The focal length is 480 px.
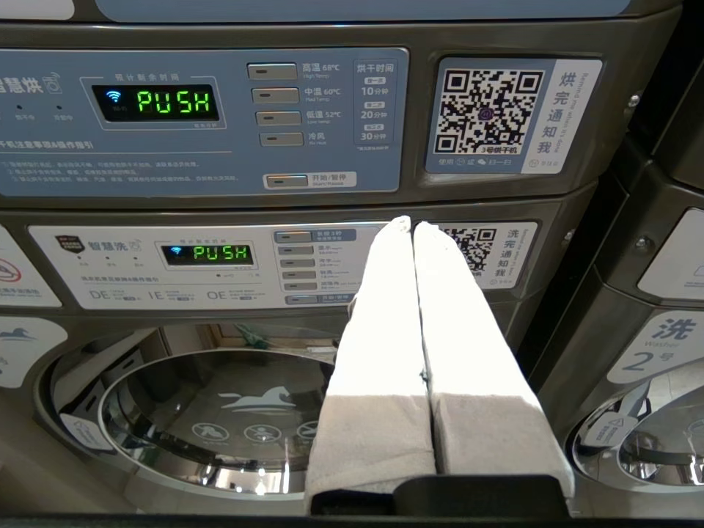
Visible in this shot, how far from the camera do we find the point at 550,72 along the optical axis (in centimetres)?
28.9

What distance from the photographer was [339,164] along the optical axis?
0.326 m

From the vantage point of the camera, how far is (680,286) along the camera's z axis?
0.440 m

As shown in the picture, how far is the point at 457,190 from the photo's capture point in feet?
1.166

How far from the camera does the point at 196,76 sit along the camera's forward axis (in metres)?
0.277

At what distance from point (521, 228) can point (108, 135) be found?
0.306m

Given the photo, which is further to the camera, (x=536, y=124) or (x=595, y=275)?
(x=595, y=275)

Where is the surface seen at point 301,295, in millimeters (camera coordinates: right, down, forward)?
(-44, 28, 431)

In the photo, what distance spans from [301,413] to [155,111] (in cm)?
47.0

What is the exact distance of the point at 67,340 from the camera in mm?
492

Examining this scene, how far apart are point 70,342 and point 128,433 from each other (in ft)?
0.851

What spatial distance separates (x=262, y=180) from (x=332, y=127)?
63 mm

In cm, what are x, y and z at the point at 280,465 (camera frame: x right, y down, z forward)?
(-11.0, 31.2, 75.2)

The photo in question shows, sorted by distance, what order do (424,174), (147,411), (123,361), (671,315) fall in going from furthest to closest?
(147,411) → (123,361) → (671,315) → (424,174)

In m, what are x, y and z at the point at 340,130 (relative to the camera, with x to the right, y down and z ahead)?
(-0.007, -0.084, 0.306)

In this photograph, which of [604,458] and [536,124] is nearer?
[536,124]

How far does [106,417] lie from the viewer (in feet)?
2.128

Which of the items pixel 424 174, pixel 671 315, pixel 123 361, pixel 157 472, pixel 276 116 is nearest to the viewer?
pixel 276 116

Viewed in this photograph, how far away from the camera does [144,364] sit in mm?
549

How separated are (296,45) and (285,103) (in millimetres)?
35

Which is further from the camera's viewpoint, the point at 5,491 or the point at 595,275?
the point at 5,491

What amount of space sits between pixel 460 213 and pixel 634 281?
0.214 meters

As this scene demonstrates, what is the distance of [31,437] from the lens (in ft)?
2.377
